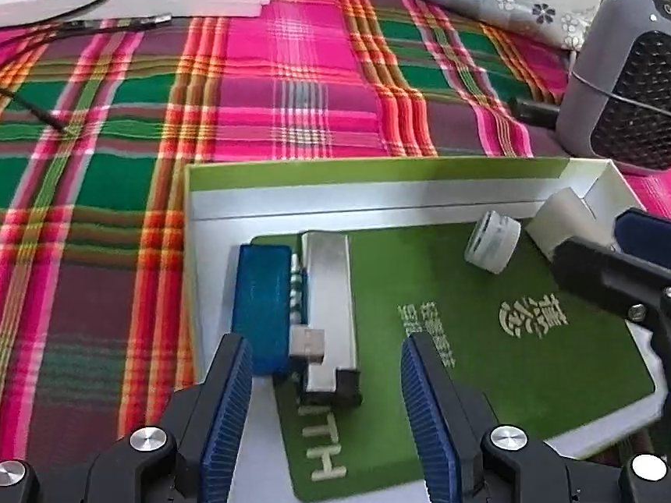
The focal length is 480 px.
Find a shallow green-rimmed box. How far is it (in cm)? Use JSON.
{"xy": [371, 169], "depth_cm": 21.6}
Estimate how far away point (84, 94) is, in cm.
26.9
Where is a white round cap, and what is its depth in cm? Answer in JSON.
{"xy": [496, 243], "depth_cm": 20.8}
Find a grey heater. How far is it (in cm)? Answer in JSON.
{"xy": [644, 91], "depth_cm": 24.6}
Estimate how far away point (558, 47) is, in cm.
41.5
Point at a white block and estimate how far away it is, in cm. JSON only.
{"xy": [562, 216], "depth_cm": 21.9}
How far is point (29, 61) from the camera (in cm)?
28.7
